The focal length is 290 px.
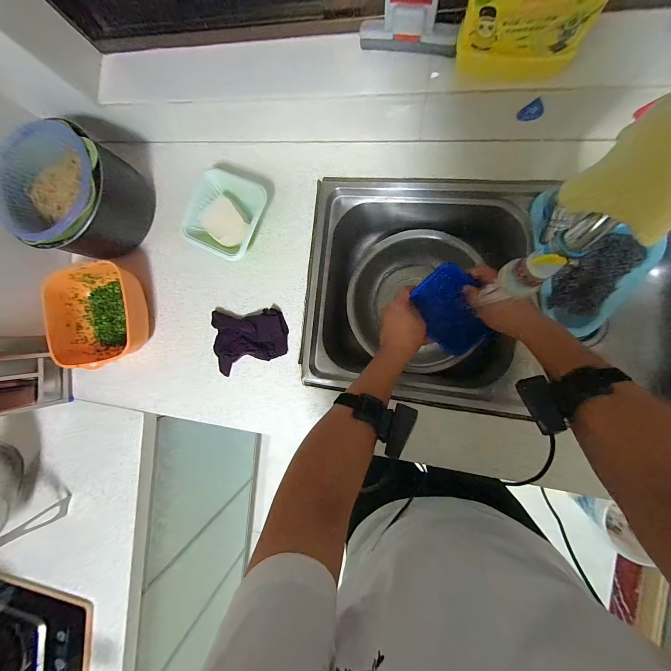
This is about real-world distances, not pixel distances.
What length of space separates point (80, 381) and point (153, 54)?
70.0 centimetres

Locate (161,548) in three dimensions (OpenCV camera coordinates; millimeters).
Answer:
(-480, 586, 807)

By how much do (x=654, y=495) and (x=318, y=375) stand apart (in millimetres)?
460

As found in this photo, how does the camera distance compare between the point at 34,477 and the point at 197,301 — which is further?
the point at 34,477

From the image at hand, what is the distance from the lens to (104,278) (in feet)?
2.110

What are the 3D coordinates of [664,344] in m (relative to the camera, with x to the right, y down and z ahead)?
(0.661, 0.017, 0.589)

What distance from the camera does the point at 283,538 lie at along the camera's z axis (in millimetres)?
296

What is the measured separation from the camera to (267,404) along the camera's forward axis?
60.9 cm

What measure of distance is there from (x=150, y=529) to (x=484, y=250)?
1044mm

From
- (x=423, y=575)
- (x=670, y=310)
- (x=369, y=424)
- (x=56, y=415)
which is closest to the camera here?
(x=423, y=575)

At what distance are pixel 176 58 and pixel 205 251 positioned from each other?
1.295ft

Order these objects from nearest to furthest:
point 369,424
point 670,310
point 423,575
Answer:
1. point 423,575
2. point 369,424
3. point 670,310

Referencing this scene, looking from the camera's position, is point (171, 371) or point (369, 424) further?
point (171, 371)

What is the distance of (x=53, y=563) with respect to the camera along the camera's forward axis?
2.232 feet

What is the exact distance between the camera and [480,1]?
333 mm

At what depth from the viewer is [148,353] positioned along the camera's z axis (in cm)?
64.8

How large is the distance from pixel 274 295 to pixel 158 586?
887 mm

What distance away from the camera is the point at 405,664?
8.19 inches

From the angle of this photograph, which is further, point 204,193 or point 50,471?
point 50,471

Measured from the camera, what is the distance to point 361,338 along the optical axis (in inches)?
27.03

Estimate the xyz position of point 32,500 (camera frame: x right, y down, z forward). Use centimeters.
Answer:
(-73.2, 39.7, 70.8)

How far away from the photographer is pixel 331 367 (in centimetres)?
58.8

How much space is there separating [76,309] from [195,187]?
379 millimetres
